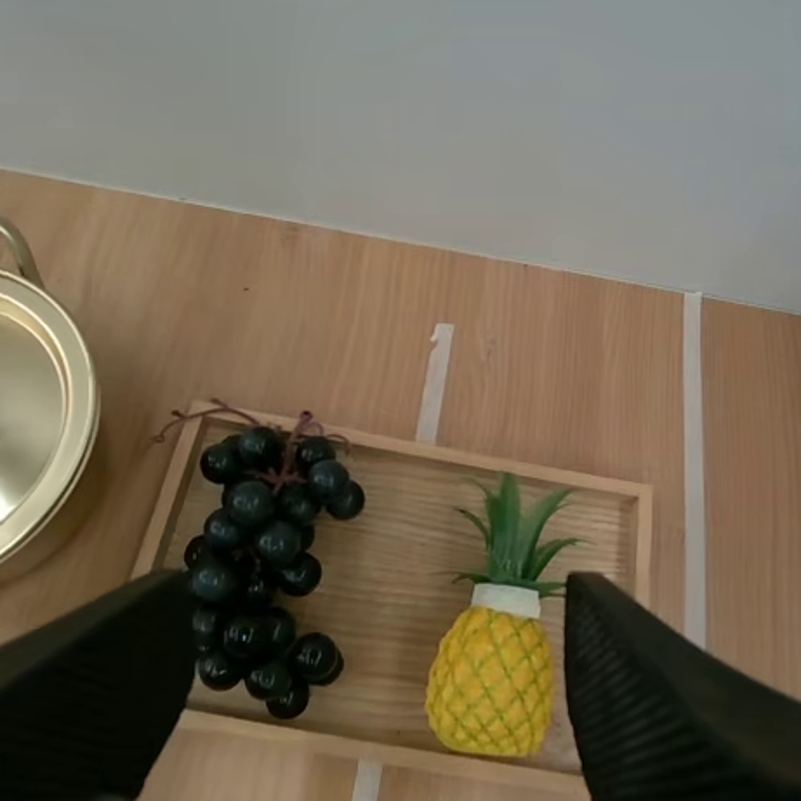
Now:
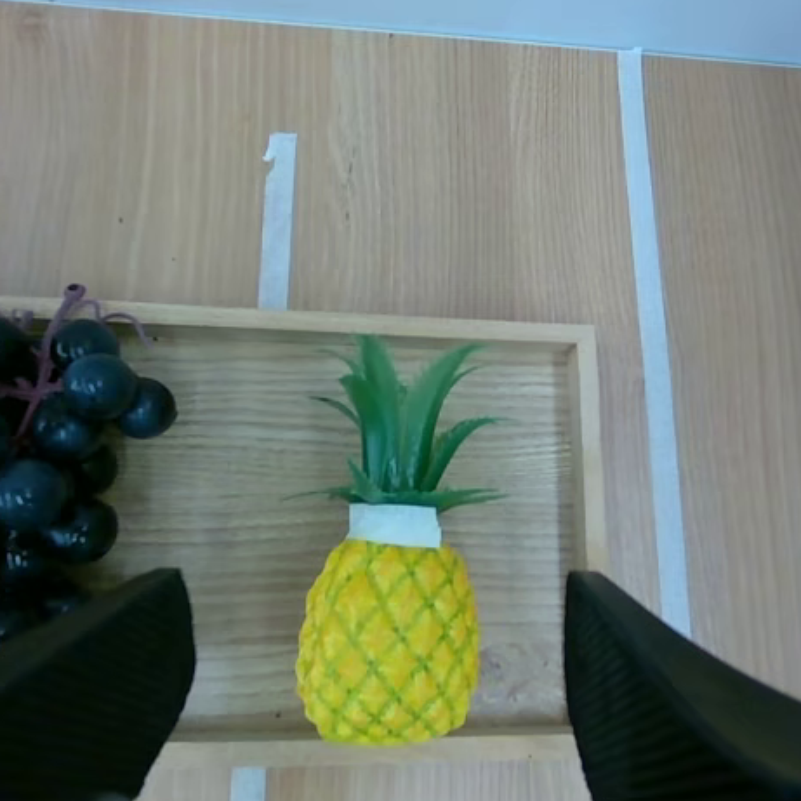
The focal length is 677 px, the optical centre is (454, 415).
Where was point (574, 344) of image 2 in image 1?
[636, 497]
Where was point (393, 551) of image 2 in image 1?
[506, 617]
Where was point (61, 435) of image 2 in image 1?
[298, 509]
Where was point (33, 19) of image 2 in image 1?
[292, 232]
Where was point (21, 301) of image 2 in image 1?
[267, 417]
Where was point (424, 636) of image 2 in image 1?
[523, 677]
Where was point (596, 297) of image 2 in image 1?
[654, 466]
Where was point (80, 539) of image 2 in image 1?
[300, 579]
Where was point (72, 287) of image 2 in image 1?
[305, 412]
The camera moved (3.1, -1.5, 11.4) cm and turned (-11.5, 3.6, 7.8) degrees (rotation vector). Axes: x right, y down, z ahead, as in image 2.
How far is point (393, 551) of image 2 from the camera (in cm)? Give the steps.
Same point in image 1: (506, 617)
Lens distortion: small
With the camera's turn undone = (506, 617) rotated by (11.5, -3.6, -7.8) degrees = (479, 470)
Parallax in x = 479 - 393 = 86 px
Pixels from centre = 479 - 454 = 25 px
Depth = (focal length * move right - pixels from centre * move ahead) / parallax = (677 * 3.1 - 25 * 11.4) / 86 = (2098.7 - 285) / 86 = 1813.7 / 86 = 21.1 cm
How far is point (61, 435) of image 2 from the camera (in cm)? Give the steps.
Same point in image 1: (298, 509)
Lens distortion: small
With the camera's turn undone = (298, 509) rotated by (11.5, -3.6, -7.8) degrees = (260, 397)
Parallax in x = 260 - 61 = 199 px
Pixels from centre = 260 - 454 = -194 px
Depth = (focal length * move right - pixels from centre * move ahead) / parallax = (677 * 3.1 - (-194) * 11.4) / 199 = (2098.7 - (-2211.6)) / 199 = 4310.3 / 199 = 21.7 cm
